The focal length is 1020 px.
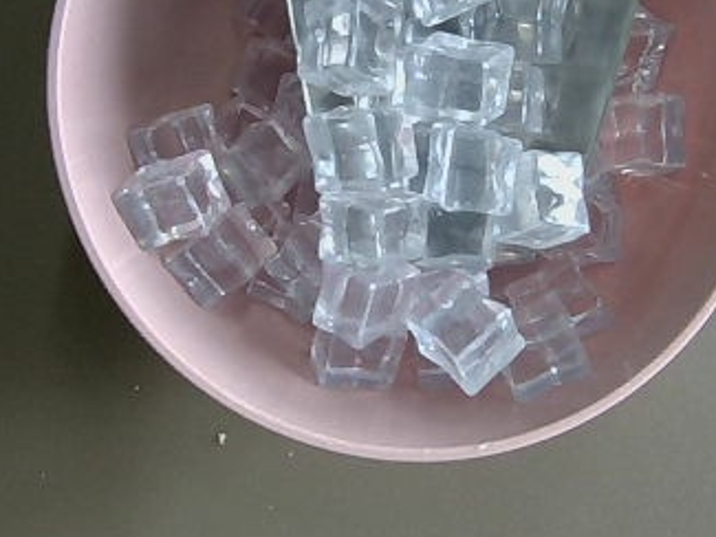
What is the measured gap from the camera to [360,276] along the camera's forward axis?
0.918 ft

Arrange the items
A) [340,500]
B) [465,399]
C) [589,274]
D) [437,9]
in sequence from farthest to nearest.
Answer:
[340,500], [589,274], [465,399], [437,9]

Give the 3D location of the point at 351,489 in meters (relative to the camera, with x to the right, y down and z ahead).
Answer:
(-0.002, 0.078, 0.361)

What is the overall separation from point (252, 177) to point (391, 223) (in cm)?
5.1

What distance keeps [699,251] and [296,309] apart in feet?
0.392

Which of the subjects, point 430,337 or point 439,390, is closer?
point 430,337

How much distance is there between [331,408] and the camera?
0.286 meters

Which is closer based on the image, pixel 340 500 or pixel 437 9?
pixel 437 9

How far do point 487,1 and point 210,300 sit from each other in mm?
118

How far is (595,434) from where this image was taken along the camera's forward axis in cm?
36.7

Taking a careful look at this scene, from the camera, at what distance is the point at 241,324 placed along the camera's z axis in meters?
0.306

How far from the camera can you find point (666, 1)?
0.992 feet

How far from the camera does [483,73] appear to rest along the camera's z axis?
0.870 ft

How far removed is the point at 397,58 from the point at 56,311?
15.7 cm

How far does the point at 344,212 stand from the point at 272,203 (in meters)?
0.040

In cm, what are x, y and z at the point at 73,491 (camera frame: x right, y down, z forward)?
(-9.7, 7.6, 35.3)

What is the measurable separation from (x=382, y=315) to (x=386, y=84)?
6.4cm

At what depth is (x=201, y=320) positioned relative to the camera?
0.293 metres

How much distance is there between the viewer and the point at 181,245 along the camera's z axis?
11.75 inches

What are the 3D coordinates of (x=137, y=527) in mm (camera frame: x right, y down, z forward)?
(-75, 89, 356)

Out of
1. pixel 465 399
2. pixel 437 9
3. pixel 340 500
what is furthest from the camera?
pixel 340 500

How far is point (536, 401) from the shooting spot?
28.5 centimetres

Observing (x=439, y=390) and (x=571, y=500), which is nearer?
(x=439, y=390)
